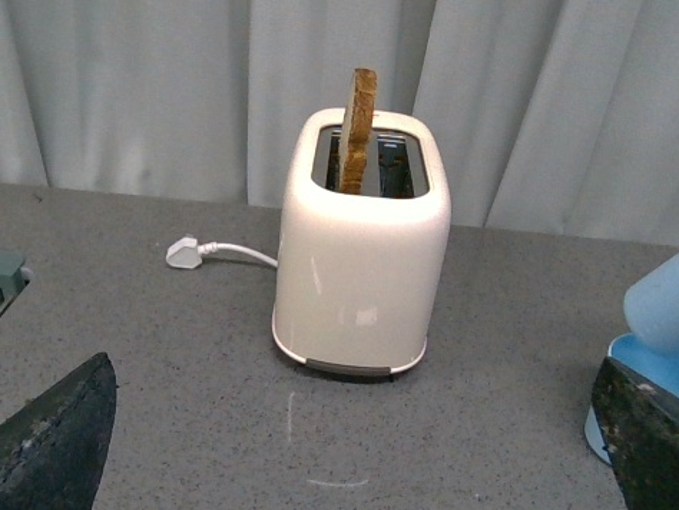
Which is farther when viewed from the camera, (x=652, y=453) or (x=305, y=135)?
(x=305, y=135)

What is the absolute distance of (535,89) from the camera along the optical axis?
631 millimetres

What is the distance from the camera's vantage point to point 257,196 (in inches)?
28.90

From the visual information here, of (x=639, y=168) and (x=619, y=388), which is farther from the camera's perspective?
(x=639, y=168)

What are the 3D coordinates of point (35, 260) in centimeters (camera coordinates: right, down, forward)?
(-33.1, 0.5, 59.8)

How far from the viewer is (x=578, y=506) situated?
0.408 metres

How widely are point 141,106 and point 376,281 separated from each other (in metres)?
0.423

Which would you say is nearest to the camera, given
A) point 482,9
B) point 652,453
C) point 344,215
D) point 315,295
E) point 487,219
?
point 652,453

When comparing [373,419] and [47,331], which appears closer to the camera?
[373,419]

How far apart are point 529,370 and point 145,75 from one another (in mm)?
527

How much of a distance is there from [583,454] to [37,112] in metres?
0.705

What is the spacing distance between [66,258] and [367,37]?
1.329 ft

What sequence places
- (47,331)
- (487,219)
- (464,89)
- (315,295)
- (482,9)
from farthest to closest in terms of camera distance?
(487,219), (464,89), (482,9), (47,331), (315,295)

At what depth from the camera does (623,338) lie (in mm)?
437

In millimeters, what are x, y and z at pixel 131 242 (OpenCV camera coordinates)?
(-238, -14, 638)

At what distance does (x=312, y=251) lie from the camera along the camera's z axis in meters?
0.419

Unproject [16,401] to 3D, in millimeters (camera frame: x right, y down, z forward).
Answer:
(-255, 116, 430)

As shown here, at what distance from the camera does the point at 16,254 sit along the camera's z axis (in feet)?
1.898

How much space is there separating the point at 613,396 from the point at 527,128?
603 mm

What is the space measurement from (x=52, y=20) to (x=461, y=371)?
23.10 inches

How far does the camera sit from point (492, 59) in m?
0.633

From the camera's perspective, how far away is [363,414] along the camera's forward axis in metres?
0.456

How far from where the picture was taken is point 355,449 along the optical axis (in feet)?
1.399
